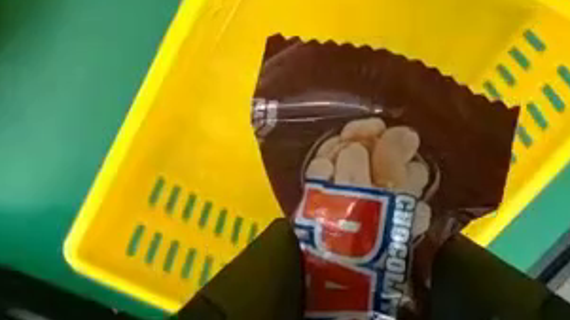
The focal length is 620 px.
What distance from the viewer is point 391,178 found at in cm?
8.5

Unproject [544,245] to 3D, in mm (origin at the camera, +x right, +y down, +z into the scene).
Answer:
(113, 37, 269)

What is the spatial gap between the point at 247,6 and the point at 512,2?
0.288 ft

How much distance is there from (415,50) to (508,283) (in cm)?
14.7

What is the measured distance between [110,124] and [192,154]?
3.8cm

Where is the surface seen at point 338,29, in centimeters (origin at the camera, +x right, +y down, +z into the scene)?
(1.8, -4.5, 21.1)

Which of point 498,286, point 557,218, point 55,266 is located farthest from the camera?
point 55,266

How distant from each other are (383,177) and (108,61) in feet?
0.562

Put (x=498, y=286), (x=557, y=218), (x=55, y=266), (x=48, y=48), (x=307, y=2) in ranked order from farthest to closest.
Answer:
1. (x=55, y=266)
2. (x=557, y=218)
3. (x=48, y=48)
4. (x=307, y=2)
5. (x=498, y=286)

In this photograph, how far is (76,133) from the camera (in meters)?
0.249

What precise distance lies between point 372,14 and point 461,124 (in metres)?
0.129

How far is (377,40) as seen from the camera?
213 millimetres

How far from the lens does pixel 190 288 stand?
0.221 meters

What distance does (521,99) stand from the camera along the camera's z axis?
0.195 metres

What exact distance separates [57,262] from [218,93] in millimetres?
127

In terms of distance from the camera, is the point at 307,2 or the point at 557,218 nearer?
the point at 307,2

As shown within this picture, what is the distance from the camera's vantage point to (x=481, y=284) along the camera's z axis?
3.03 inches

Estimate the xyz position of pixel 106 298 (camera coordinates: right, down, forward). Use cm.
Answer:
(-8.6, 6.6, 29.5)

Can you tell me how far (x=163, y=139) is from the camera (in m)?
0.228

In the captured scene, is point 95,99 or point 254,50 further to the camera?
point 95,99

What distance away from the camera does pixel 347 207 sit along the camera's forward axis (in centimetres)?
8.5

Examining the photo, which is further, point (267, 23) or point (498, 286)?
point (267, 23)

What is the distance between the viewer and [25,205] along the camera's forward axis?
272 millimetres
